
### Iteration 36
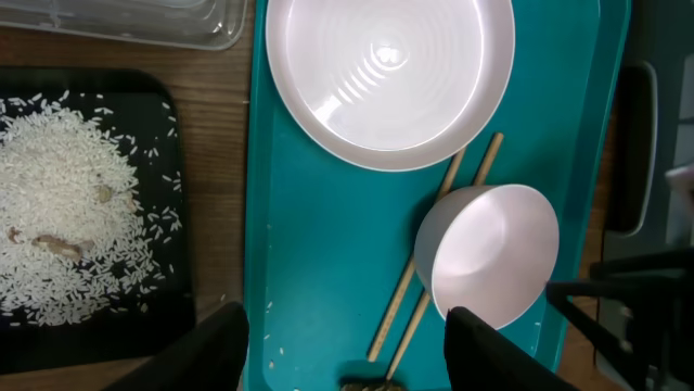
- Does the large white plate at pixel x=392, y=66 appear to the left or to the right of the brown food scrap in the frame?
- Right

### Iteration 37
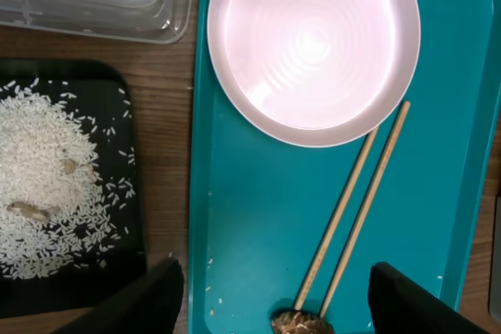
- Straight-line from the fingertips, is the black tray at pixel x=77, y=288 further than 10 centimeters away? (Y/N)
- Y
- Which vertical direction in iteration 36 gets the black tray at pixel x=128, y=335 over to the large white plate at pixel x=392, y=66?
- Up
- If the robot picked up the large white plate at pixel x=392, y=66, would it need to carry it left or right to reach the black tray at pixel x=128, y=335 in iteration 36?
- Left
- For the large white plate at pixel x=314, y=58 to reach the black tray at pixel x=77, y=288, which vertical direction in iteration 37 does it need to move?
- Down
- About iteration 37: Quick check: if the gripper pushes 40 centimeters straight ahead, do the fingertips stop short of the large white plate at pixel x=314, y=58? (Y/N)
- N
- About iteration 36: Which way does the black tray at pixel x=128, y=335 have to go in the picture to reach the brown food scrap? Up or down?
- Up
